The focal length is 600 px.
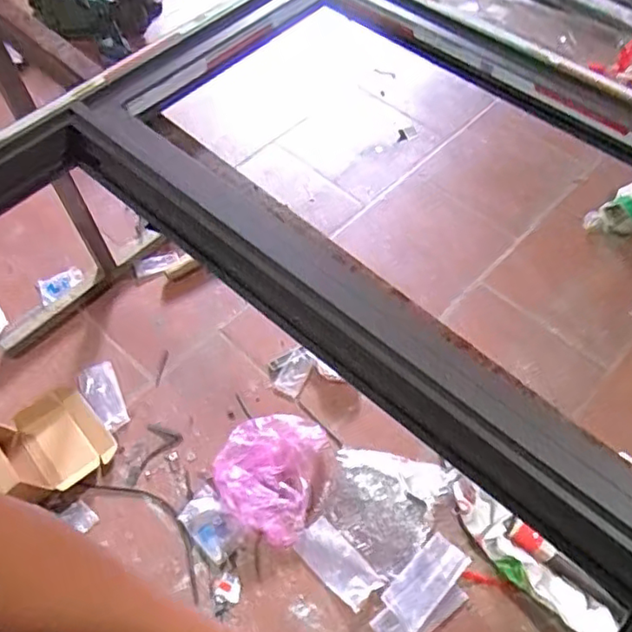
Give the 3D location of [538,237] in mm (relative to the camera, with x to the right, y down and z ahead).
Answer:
(651, -230, 1769)

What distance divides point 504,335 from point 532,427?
44.08 inches

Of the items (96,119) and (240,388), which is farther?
(240,388)

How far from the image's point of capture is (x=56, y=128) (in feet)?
2.258

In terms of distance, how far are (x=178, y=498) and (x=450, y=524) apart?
60.0 centimetres

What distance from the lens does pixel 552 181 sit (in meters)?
1.823

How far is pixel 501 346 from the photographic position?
1.588 m

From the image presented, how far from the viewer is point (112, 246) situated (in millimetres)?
1654

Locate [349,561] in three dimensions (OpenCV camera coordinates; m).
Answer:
(0.070, 0.517, 1.275)

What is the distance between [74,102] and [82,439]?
0.892 m

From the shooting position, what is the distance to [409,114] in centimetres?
207.6

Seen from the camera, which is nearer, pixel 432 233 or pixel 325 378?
pixel 325 378

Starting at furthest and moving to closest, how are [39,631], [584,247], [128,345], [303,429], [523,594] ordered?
[584,247] > [128,345] > [303,429] > [523,594] > [39,631]

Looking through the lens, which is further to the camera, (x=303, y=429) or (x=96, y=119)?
(x=303, y=429)

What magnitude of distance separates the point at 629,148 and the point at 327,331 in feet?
1.415

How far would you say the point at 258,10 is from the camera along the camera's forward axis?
82.6 centimetres

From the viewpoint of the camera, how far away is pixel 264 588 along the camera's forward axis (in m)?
1.259

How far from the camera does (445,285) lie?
174.6cm

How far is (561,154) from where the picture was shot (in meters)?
1.844

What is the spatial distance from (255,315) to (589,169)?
1.109 metres

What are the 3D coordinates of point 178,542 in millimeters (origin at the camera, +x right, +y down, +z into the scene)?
(-295, 485, 1296)

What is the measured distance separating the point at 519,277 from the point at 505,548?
2.402 ft

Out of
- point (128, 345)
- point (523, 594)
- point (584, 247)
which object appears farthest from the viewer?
point (584, 247)
